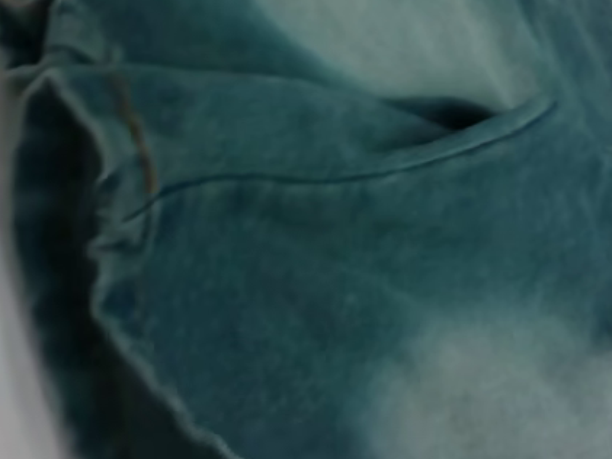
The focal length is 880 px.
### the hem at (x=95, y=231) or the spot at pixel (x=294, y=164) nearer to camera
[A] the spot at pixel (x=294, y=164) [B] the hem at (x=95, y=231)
B

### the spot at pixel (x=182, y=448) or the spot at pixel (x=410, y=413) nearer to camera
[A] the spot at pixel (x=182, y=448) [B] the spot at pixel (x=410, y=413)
A

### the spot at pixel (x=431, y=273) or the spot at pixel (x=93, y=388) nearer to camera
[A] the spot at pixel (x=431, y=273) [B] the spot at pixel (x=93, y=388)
B

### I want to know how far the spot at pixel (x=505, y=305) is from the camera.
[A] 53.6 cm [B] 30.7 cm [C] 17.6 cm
B

